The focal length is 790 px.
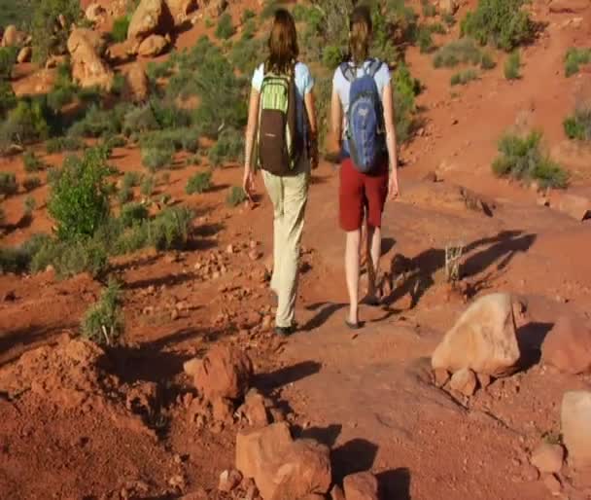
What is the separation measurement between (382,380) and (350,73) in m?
1.94

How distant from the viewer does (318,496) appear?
3299 millimetres

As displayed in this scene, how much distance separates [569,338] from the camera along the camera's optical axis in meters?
4.54

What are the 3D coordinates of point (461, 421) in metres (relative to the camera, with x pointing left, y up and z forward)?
(-0.85, -0.88, 4.04)

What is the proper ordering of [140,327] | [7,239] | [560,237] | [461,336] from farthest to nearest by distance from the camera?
[7,239] > [560,237] > [140,327] > [461,336]

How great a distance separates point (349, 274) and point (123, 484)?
237 centimetres

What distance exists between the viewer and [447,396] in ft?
14.2

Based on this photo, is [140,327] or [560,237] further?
[560,237]

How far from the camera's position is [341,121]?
17.1 feet

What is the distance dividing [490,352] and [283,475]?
1.62 metres

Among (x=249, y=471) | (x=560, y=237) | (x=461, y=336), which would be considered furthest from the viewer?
(x=560, y=237)

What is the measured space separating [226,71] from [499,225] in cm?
1085

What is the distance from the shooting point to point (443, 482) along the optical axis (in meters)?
3.61

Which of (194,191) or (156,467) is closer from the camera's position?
(156,467)

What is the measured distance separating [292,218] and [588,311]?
2324 mm

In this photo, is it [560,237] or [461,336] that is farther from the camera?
[560,237]

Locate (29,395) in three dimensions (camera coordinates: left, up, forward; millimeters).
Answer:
(1323, -723, 3908)

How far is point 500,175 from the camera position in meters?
11.7

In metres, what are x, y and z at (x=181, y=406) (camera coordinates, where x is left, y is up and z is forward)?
(0.60, -0.82, 4.11)

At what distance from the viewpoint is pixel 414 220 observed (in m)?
7.85

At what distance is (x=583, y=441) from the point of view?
145 inches

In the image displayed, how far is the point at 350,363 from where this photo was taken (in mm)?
4902

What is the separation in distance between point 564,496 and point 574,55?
539 inches
